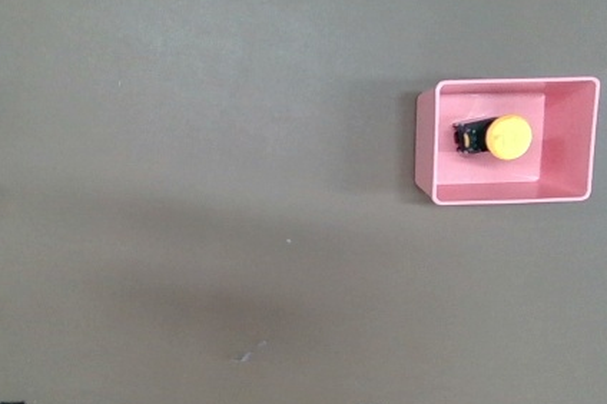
**Which way should the gripper drift, right or left, to steer clear of the yellow button at pixel (510, 131)?**
left

**Which side should I shove the pink bin at pixel (551, 172) from, left or right, so it slides out of the frame across the more distant side edge?**
right

